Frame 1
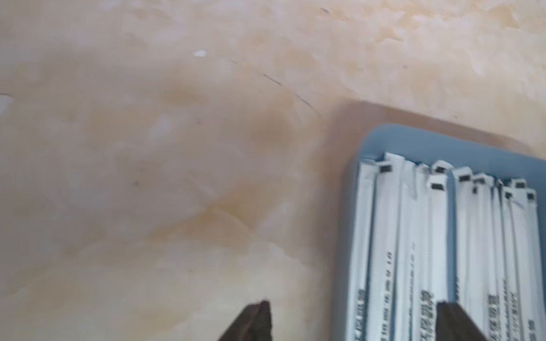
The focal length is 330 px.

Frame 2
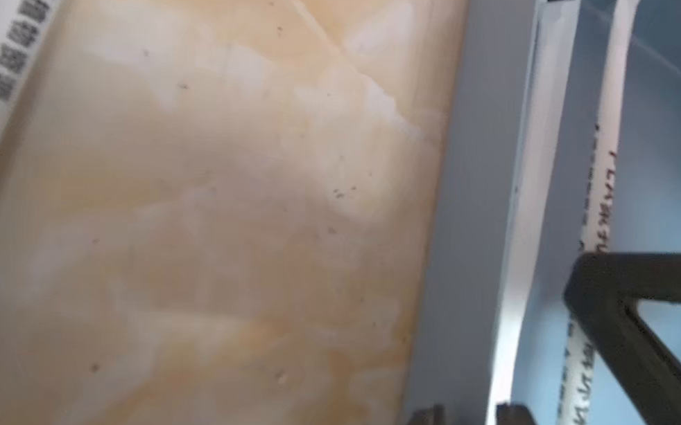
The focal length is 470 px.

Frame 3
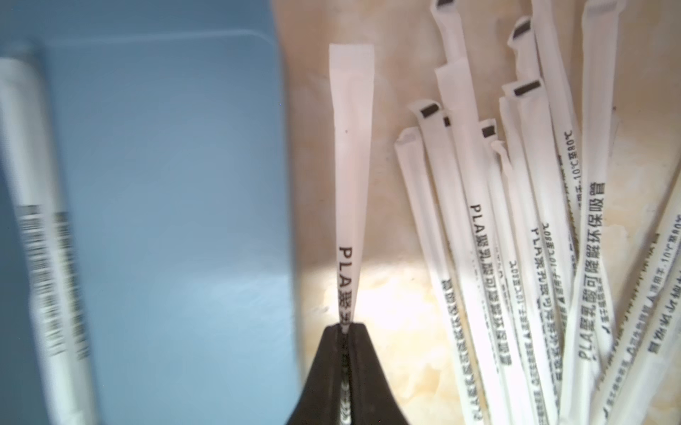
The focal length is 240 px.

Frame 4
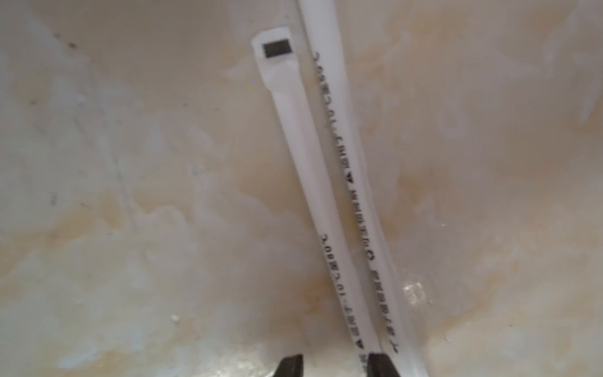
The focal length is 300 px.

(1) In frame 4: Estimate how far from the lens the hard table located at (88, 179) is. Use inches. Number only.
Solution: 4.6
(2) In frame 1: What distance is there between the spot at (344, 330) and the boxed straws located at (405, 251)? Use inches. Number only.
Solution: 2.3
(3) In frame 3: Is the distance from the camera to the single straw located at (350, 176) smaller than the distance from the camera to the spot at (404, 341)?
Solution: Yes.
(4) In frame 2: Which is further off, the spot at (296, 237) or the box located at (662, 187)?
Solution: box located at (662, 187)
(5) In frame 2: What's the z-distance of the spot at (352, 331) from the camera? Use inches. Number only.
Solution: 4.9
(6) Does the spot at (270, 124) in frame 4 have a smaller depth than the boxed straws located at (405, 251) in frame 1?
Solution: Yes.
